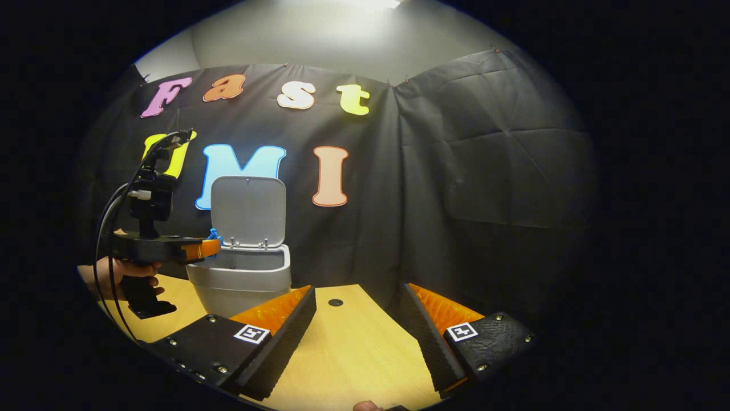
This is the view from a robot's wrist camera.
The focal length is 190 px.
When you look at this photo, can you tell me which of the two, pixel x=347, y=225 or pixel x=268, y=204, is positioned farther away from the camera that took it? pixel x=347, y=225
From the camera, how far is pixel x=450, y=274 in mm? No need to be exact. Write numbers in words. seven hundred thirty-seven millimetres
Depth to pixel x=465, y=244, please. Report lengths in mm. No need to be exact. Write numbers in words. six hundred ninety-one millimetres
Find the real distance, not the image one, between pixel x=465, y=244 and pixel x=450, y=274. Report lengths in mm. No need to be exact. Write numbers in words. one hundred eighty-five millimetres
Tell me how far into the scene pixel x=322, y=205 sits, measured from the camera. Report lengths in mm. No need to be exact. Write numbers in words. seven hundred fifty-eight millimetres
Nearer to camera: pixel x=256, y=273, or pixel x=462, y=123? pixel x=256, y=273
